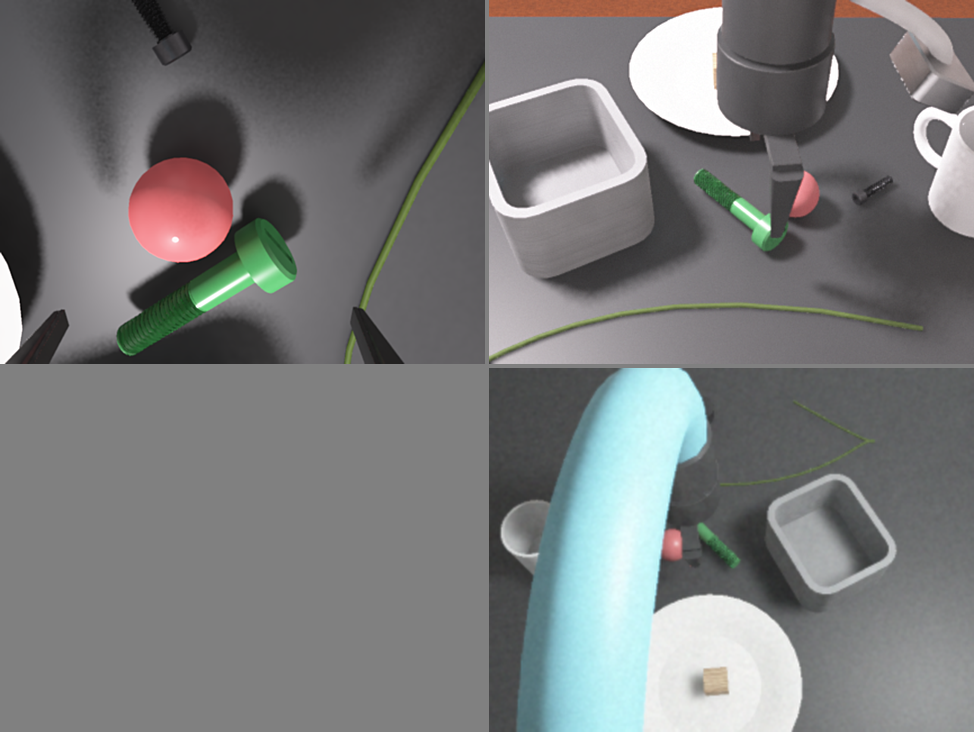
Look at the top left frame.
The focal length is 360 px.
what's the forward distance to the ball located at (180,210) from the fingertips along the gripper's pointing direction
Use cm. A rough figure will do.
roughly 1 centimeter
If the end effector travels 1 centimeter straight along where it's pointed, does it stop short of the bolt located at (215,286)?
yep
